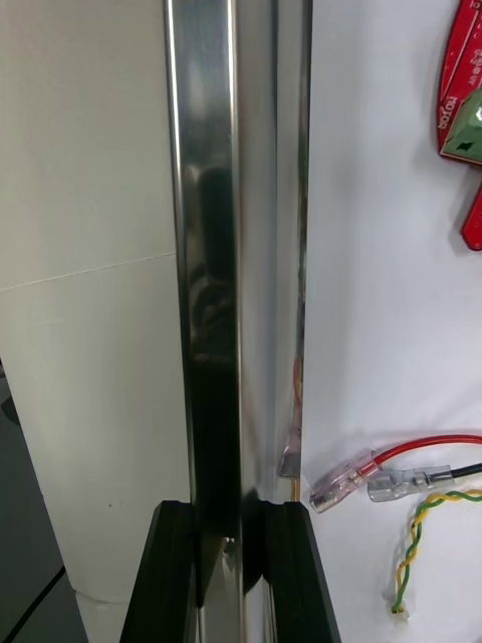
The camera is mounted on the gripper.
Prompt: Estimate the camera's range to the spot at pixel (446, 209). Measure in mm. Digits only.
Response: 92

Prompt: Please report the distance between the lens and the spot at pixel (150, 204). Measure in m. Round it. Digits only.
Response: 0.10

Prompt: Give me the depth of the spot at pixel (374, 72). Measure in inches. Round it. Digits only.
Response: 3

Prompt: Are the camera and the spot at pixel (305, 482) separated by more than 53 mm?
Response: Yes

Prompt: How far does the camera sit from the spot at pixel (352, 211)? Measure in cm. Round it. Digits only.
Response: 10

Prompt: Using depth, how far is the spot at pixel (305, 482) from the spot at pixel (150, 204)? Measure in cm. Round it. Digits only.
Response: 9

